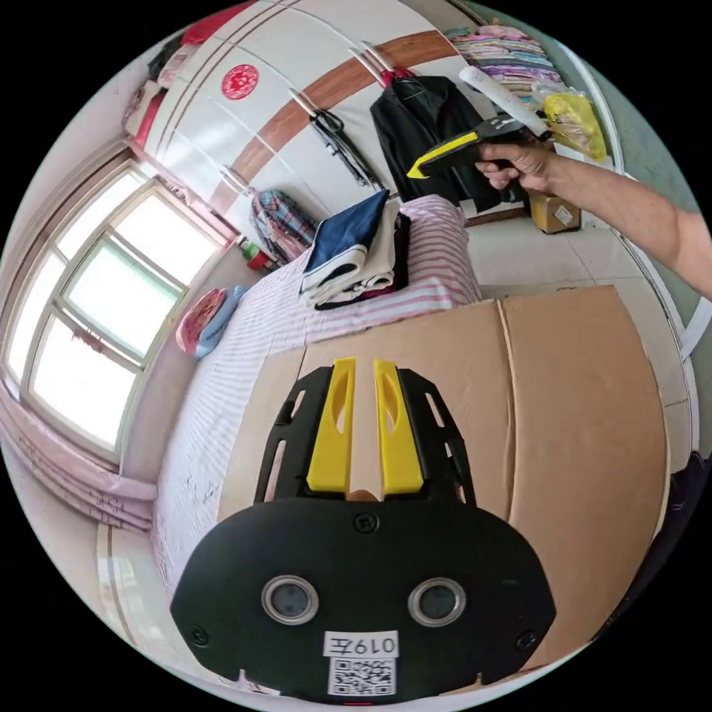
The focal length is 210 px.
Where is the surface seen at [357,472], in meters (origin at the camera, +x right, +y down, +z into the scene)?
(-0.005, 0.201, 0.346)

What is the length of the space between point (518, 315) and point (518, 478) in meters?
0.267

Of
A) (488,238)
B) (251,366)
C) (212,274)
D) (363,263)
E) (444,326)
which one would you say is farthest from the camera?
(212,274)

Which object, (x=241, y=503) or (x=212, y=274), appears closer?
(x=241, y=503)

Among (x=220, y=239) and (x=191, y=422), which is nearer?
(x=191, y=422)

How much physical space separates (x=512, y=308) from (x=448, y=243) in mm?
350

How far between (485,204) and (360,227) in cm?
125.7

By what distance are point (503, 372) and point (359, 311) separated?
405 millimetres

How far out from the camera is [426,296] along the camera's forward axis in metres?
0.455

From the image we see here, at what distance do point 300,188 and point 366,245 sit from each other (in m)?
1.628

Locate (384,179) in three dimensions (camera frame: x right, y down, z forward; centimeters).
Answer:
(19.2, -139.9, 124.5)

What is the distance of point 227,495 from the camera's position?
1.731 ft

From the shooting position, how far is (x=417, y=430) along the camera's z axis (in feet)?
0.264

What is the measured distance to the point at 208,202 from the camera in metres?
1.546

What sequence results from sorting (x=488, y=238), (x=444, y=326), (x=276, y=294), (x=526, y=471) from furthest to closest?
(x=488, y=238), (x=276, y=294), (x=444, y=326), (x=526, y=471)

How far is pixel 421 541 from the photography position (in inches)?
1.60

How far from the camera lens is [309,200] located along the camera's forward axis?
59.55 inches

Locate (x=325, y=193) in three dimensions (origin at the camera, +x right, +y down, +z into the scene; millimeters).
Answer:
(-295, -1423, 1439)

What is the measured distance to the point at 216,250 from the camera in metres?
2.264

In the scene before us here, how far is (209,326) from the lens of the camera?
4.872 feet

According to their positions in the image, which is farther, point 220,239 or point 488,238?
point 220,239

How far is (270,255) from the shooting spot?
220.2 cm

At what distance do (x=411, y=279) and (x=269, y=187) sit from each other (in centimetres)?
188.6
